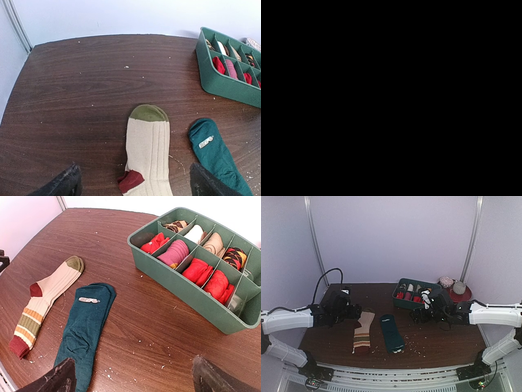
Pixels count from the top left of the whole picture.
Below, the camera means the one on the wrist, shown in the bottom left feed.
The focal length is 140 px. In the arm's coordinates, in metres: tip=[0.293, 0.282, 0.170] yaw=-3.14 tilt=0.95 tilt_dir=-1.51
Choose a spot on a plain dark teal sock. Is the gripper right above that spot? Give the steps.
Plain dark teal sock: at (83, 326)
Going straight down, the gripper lands at: (142, 367)
Error right in the image ≈ -0.116 m
Error up in the image ≈ 0.078 m
Image right, in the arm's axes = (cos(yaw), sin(yaw)) = (cos(-3.14), sin(-3.14)) = (-1.000, -0.002)
Image up, in the arm's axes = (-sin(yaw), cos(yaw)) = (0.002, -1.000)
Move = error right × image right + error up × image up = -0.116 × (-1.000, -0.002) + 0.078 × (0.002, -1.000) = (0.116, -0.078) m
Target = tip + move = (0.293, 0.282) + (0.116, -0.078) = (0.409, 0.204) m
Length of the move = √(0.116² + (-0.078)²) = 0.140 m
Lined up (within 0.02 m)? 0.140 ≥ 0.02, so no
